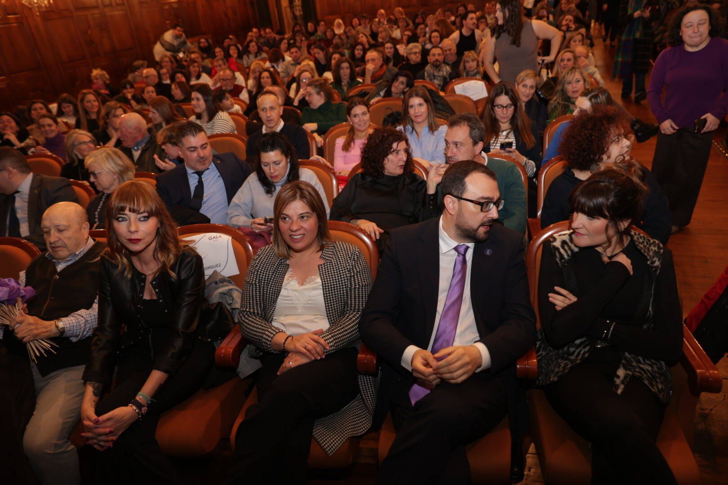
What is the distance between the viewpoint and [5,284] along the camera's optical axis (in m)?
2.12

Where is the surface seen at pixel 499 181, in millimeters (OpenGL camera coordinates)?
(781, 355, -2789)

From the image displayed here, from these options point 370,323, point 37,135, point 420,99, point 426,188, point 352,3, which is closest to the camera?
point 370,323

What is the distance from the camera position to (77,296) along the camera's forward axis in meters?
2.26

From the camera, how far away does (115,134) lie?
16.2 ft

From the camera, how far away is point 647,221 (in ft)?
7.97

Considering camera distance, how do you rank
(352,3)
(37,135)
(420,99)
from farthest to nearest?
1. (352,3)
2. (37,135)
3. (420,99)

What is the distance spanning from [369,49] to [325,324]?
7129mm

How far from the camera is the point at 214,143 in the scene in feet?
13.4

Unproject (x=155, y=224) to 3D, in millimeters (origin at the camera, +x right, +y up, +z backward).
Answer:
(-914, 80, -2115)

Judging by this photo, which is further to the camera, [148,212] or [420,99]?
[420,99]

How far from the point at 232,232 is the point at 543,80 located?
445 centimetres

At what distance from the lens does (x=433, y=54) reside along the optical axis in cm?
620

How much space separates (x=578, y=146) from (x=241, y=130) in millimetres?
3673

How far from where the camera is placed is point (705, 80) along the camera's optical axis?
134 inches

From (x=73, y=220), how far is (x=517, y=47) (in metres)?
4.56

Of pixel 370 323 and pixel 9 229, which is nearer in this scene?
pixel 370 323

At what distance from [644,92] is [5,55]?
10786 mm

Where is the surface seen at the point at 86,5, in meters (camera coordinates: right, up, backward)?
(-5.99, 5.14, -10.43)

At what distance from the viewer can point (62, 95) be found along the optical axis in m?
6.52

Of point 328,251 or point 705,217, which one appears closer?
point 328,251

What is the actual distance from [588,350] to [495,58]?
4.72 metres

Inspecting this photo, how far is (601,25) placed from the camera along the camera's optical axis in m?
15.0
